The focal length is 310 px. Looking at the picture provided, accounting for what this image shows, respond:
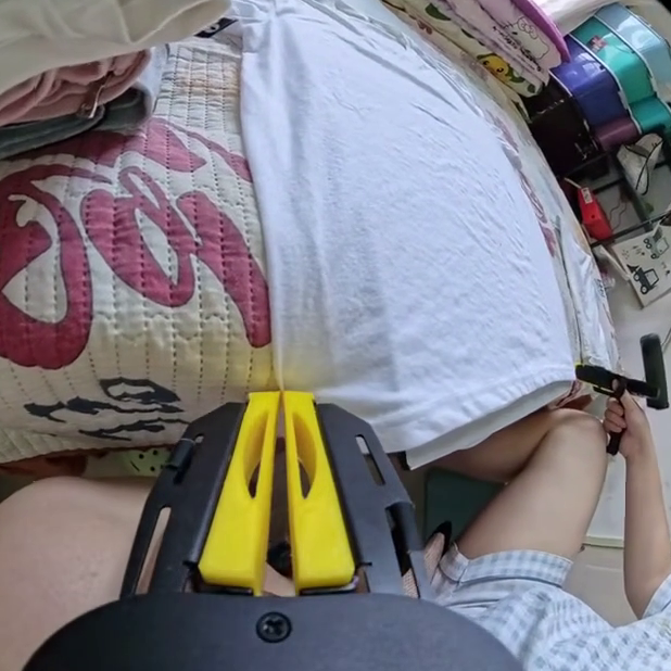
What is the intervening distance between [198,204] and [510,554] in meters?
0.598

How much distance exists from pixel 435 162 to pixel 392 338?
0.247m

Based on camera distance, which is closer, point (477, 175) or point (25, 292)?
point (25, 292)

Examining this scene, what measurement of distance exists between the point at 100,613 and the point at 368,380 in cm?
19.4

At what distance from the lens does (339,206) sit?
0.228 meters

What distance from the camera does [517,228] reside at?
43.2cm

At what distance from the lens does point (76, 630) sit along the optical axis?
0.079 ft

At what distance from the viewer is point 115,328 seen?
13.5 cm

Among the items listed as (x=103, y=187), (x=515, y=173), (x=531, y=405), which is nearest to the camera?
(x=103, y=187)

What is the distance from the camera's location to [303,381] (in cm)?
19.6

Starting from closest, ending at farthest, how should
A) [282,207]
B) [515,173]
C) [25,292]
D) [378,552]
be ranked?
[378,552] → [25,292] → [282,207] → [515,173]

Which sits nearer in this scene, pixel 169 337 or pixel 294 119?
pixel 169 337

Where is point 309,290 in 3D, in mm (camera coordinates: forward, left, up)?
(198, 16, 29)

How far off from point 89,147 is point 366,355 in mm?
246

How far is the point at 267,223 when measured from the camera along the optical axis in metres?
0.195

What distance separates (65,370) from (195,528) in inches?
5.37

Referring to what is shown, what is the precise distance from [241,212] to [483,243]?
0.895ft

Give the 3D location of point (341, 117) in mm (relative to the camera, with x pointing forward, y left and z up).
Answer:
(262, -14, 211)

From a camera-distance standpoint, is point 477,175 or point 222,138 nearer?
point 222,138

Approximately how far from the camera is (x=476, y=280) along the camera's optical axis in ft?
0.978

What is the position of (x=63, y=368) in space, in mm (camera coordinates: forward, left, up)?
(122, 146, -12)

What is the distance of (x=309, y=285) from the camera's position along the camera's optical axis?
0.199 meters

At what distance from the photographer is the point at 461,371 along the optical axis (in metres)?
0.256
